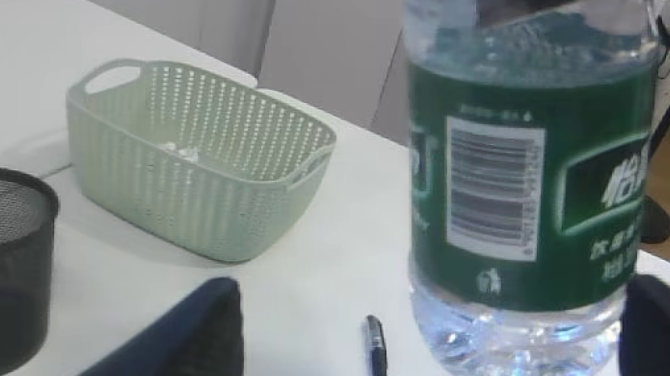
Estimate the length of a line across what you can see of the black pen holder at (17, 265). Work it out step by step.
Real span ≈ 11.6 cm
Edges: (28, 174), (28, 360)
Apparent span = 360 − 174 = 186 px
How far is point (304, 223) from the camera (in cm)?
62.5
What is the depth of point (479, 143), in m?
0.188
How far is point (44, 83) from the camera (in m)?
0.711
